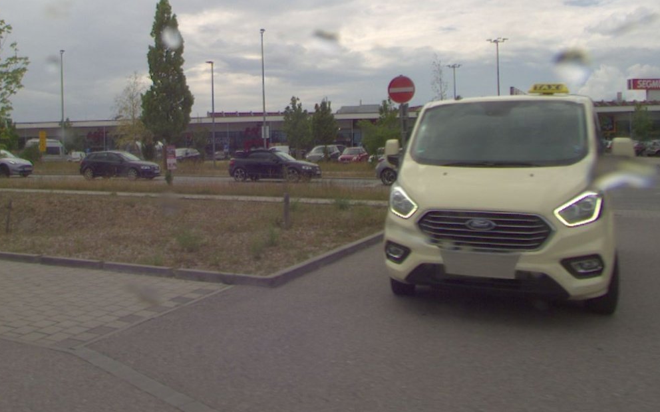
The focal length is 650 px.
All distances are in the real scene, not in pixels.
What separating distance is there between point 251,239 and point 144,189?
1285cm

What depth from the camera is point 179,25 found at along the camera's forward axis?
23206 millimetres

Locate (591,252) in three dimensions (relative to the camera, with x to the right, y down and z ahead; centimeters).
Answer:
(202, 33, 566)

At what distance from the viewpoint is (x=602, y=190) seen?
588cm

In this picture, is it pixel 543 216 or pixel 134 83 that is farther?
pixel 134 83

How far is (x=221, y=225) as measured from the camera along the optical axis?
1224cm

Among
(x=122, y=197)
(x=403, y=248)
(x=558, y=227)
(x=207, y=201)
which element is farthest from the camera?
(x=122, y=197)

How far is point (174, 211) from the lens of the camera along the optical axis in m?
15.8

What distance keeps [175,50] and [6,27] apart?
27.9 ft

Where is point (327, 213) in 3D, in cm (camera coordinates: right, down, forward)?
(-10, 15, 1439)

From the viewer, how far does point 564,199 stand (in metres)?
5.72

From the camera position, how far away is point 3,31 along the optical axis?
15.1 meters

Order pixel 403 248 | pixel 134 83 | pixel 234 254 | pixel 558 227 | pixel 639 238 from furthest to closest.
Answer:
pixel 134 83 > pixel 639 238 > pixel 234 254 > pixel 403 248 > pixel 558 227

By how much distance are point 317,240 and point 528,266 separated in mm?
5051

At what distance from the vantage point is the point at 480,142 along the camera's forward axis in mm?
7844

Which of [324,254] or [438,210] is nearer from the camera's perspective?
[438,210]

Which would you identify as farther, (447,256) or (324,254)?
(324,254)

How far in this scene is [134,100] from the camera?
156ft

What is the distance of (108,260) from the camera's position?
8.23 m

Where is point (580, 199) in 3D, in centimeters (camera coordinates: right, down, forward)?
(201, -8, 583)

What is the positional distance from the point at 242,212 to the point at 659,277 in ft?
28.2

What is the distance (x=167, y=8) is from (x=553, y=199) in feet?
64.5

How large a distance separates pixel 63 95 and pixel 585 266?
2278 inches
